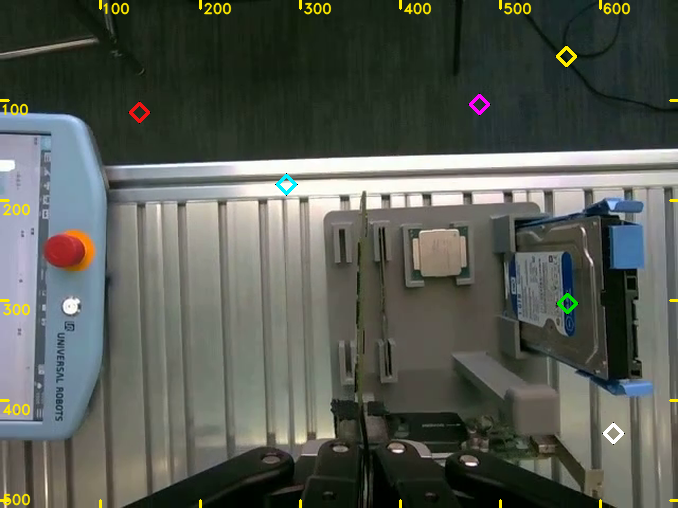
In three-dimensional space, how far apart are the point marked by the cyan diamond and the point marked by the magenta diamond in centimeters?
106.1

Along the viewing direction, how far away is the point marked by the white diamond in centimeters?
40.7

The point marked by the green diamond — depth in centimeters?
28.5

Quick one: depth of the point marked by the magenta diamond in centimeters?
126.4

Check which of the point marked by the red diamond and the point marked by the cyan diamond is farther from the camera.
point marked by the red diamond

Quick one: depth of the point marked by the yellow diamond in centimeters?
128.1

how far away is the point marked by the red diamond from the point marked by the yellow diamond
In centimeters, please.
132.0

